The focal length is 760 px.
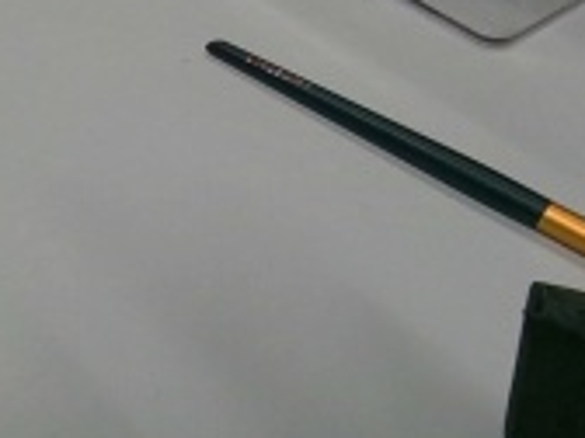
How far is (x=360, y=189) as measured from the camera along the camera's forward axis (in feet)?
0.676

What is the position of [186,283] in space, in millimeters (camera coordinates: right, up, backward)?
(-26, -15, -180)

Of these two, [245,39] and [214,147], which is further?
[245,39]

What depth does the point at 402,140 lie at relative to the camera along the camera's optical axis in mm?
216

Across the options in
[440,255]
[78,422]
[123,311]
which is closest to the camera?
[78,422]

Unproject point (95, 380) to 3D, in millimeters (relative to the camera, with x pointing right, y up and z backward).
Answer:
(-43, -35, -159)

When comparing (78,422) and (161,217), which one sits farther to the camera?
(161,217)

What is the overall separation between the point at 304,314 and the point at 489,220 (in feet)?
0.187

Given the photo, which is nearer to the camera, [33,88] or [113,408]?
[113,408]

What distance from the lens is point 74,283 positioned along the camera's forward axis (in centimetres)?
17.6

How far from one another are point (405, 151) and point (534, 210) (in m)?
0.036

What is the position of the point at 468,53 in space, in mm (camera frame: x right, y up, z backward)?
(52, 50, -250)

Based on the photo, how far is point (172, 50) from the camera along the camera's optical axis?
0.791 ft

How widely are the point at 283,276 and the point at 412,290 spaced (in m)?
0.030

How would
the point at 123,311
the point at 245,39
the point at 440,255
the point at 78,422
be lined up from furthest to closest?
1. the point at 245,39
2. the point at 440,255
3. the point at 123,311
4. the point at 78,422

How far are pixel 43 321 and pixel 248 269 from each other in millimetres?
51

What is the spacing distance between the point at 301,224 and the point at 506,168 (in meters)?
0.060

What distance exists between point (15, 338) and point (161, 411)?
3.9cm

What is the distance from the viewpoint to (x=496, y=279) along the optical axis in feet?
0.621

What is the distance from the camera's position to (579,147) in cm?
22.5

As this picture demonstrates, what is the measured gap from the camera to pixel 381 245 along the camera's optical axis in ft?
0.633

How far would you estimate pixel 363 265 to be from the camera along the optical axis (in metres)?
0.188

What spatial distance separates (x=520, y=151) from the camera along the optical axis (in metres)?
0.222
